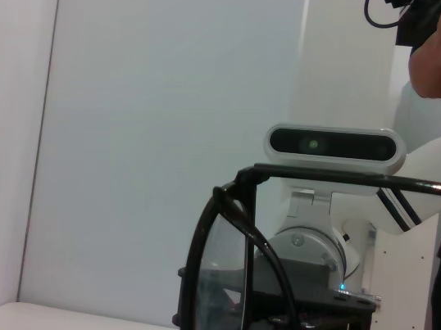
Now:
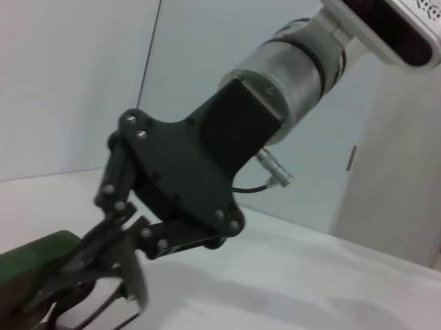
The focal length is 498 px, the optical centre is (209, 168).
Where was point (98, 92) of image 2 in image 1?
out of view
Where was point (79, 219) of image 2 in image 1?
out of view
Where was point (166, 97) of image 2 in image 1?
[62, 213]
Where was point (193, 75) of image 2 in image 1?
[89, 186]
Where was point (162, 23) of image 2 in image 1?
[48, 133]
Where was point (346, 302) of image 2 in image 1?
out of view
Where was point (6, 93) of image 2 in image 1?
out of view
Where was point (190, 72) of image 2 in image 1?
[86, 183]
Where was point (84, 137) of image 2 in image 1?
out of view
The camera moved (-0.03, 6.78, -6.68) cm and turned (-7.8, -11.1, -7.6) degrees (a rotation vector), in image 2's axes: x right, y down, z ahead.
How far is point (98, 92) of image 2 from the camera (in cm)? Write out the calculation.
Same point in image 1: out of view, so can't triangulate
Estimated depth ≈ 78.6 cm
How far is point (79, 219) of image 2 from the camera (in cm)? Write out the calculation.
Same point in image 1: out of view, so can't triangulate
Estimated depth ≈ 58.3 cm
